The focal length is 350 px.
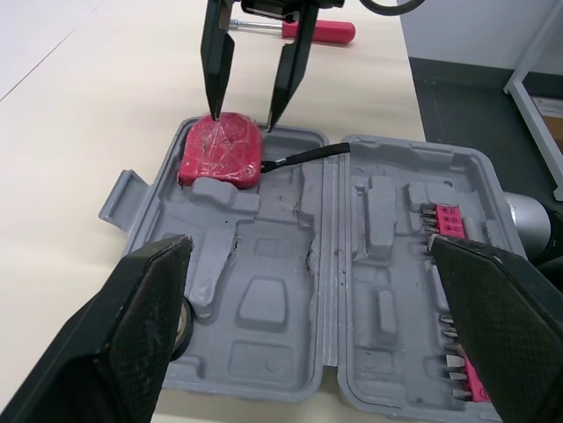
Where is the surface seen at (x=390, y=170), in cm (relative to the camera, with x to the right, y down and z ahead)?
(8.3, -3.2, 26.9)

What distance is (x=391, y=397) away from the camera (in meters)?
0.165

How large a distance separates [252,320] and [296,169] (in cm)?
12.1

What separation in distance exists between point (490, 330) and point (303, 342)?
12.9 cm

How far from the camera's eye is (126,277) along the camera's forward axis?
68 millimetres

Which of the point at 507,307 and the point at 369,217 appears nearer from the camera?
the point at 507,307

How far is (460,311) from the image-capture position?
87mm

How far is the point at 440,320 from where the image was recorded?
0.655 feet

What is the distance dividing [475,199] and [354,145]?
97 mm

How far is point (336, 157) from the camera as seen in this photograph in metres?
0.263

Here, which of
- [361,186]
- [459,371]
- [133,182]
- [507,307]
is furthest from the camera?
[361,186]

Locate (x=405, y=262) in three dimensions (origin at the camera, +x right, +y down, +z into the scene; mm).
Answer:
(79, 32, 223)

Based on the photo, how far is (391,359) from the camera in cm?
18.7

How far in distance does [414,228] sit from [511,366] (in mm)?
176

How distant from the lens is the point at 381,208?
0.236m

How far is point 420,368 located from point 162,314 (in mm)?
161

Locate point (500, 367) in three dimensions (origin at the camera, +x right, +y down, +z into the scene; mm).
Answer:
(45, 32, 70)

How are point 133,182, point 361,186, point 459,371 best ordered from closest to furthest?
point 459,371 < point 133,182 < point 361,186

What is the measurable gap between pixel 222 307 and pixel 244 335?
2.1 centimetres

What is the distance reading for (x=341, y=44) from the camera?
1.348 feet

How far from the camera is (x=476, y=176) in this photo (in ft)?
0.864

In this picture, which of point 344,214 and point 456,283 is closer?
point 456,283

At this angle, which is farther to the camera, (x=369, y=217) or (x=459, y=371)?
(x=369, y=217)
